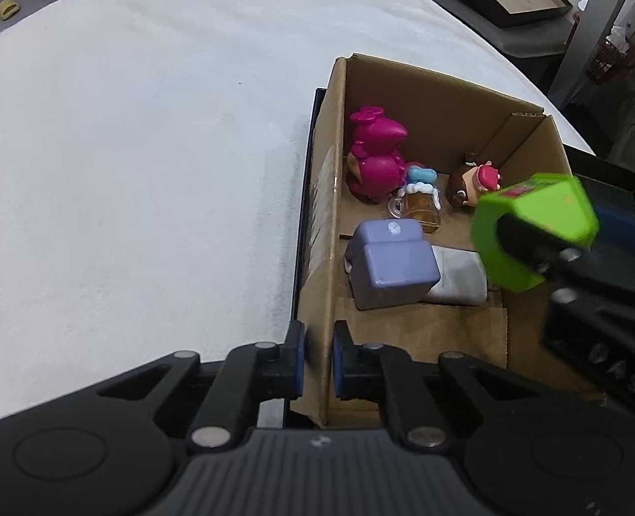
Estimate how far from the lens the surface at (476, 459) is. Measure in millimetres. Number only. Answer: 52
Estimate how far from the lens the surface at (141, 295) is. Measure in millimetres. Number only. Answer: 217
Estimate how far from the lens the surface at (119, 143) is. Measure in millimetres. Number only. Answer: 258
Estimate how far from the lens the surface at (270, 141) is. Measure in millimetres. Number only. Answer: 275
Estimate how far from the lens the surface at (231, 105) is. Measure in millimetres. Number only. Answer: 285
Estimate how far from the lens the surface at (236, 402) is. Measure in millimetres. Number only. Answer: 74
